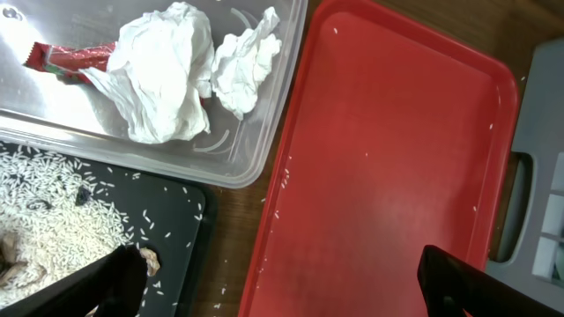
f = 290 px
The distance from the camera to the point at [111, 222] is 256 millimeters.
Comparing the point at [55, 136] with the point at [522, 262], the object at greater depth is the point at [522, 262].
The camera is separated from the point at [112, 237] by 255 millimeters.
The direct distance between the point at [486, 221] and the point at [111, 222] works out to 430 millimeters.
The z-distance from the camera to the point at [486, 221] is 362 millimeters.
